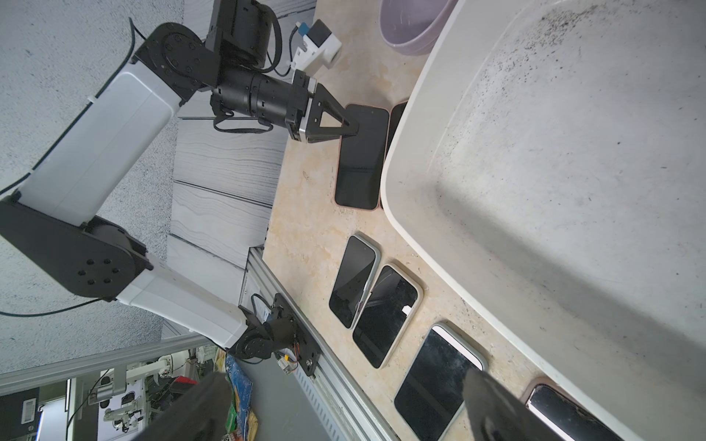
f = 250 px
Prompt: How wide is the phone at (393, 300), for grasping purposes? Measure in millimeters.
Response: 77 mm

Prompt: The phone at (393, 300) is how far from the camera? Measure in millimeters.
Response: 367 mm

